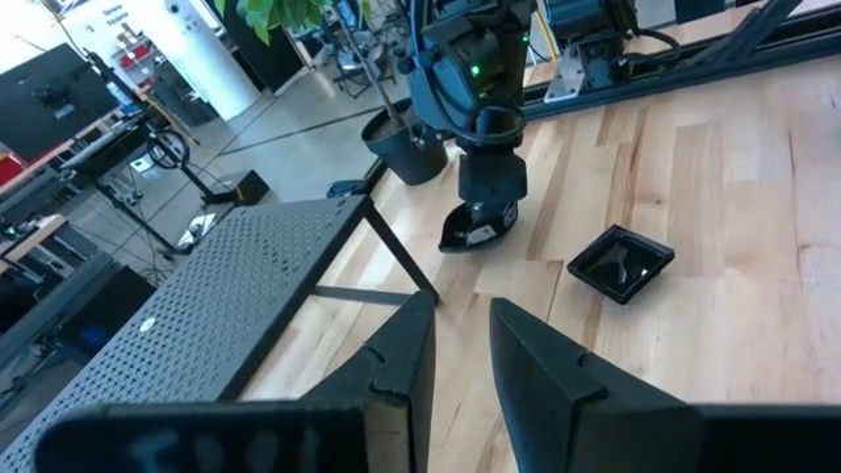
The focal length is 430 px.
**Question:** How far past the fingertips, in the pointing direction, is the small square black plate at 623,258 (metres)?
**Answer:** 0.244 metres

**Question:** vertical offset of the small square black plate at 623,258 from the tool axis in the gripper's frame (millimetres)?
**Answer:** down by 85 millimetres

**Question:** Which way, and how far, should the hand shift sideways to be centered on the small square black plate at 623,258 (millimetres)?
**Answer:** right by 162 millimetres

